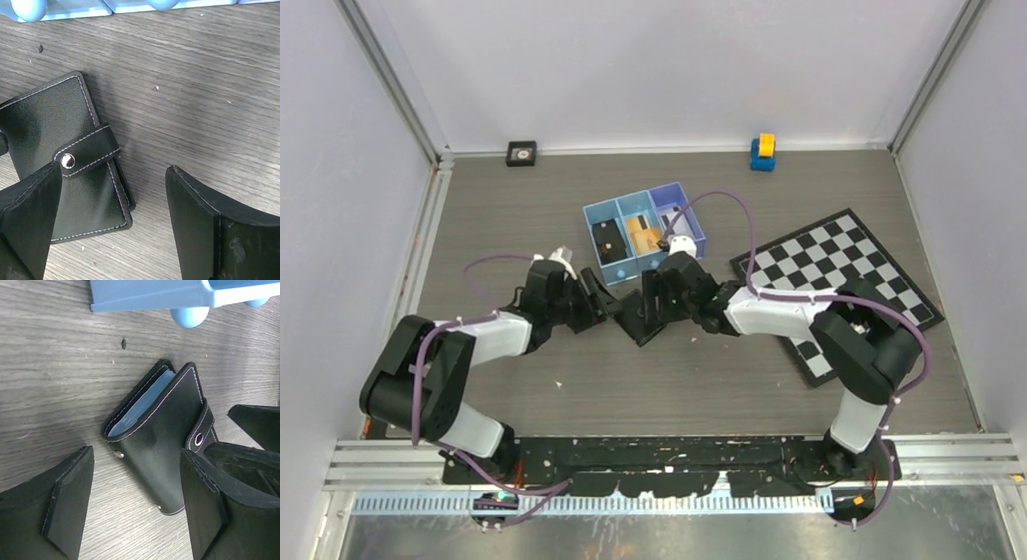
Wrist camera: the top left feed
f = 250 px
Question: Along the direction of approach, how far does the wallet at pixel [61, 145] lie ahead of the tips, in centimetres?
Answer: 1.9 cm

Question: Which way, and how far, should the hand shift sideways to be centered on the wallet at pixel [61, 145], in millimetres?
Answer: Left: 33 mm

